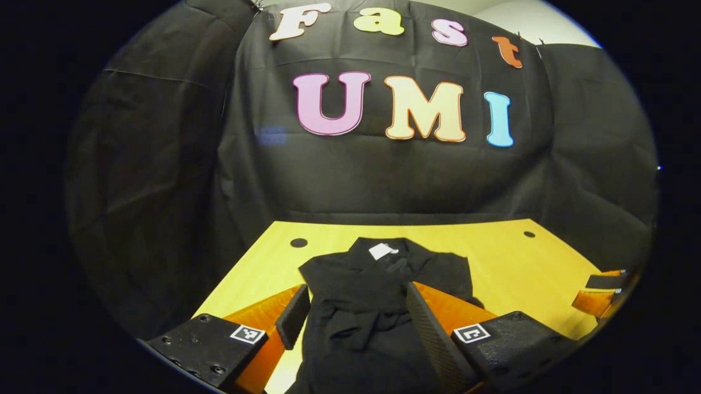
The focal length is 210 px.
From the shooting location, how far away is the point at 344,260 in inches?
18.42

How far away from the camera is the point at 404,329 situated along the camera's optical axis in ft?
0.79

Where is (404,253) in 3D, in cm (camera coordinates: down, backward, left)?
(16.8, -48.7, -13.8)

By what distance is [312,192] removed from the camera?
824 millimetres

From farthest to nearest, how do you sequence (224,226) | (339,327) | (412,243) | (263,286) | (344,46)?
(224,226), (344,46), (412,243), (263,286), (339,327)

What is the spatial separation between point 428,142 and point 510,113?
452mm

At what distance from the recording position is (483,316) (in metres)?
0.07

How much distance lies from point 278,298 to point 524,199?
1006mm

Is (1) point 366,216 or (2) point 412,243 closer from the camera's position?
(2) point 412,243

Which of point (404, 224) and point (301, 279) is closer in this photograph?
point (301, 279)

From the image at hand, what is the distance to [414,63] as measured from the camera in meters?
0.60

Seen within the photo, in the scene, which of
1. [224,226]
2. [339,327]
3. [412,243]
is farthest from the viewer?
[224,226]

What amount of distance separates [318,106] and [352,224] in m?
0.57

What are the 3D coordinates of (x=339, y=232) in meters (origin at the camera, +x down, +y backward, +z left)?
(0.128, -0.618, 0.034)

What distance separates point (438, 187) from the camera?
775 millimetres

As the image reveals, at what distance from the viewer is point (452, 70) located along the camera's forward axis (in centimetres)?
59.0

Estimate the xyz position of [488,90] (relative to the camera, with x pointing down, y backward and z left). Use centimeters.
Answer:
(-51.8, -58.7, -58.6)

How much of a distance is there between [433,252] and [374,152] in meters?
0.47

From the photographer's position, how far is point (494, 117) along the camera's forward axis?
24.49 inches

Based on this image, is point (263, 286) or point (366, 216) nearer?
point (263, 286)

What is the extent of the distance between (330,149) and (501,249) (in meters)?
0.73

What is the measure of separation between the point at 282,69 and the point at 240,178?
22.94 inches

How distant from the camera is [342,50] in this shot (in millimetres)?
607
